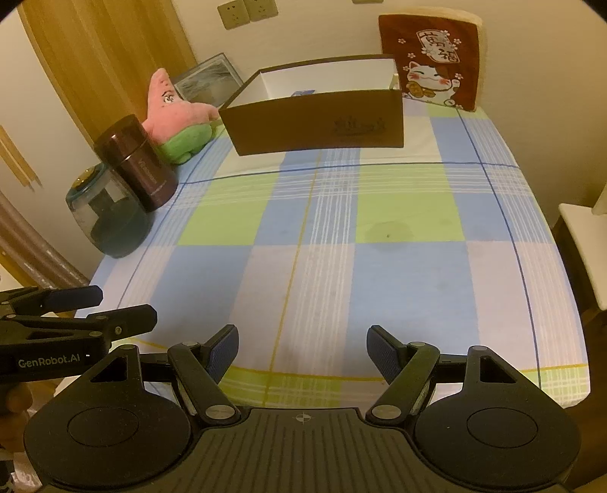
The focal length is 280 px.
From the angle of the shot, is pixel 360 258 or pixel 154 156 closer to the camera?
pixel 360 258

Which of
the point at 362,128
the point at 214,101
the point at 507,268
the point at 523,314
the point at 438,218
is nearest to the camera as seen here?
the point at 523,314

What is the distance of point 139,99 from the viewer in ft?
1.73

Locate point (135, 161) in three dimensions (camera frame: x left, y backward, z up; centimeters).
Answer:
(32.0, -45.1, 19.4)

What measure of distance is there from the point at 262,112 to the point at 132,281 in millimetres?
381

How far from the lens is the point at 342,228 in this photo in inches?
15.33

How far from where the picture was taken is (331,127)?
469 mm

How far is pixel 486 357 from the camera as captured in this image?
0.245 ft

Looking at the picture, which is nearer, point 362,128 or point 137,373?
point 137,373

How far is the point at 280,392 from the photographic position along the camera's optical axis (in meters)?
0.28

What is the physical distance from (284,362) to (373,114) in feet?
1.34

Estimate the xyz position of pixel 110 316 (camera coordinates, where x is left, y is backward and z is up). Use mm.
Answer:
(117, -141, -32)

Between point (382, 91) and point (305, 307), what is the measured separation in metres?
0.35

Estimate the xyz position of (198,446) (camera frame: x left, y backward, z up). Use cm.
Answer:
(2.1, -4.5, -3.6)

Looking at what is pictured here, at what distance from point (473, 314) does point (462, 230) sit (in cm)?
12.4

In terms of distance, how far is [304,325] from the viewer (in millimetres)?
316

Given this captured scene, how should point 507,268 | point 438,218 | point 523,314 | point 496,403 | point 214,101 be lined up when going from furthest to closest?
point 214,101, point 438,218, point 507,268, point 523,314, point 496,403

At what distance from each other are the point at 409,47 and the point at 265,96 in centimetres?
38.7

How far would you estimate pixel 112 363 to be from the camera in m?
0.07

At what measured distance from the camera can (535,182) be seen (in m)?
0.83

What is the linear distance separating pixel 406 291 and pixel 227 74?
81.1cm

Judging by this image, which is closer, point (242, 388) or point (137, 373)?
point (137, 373)

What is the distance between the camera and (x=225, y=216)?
465 millimetres
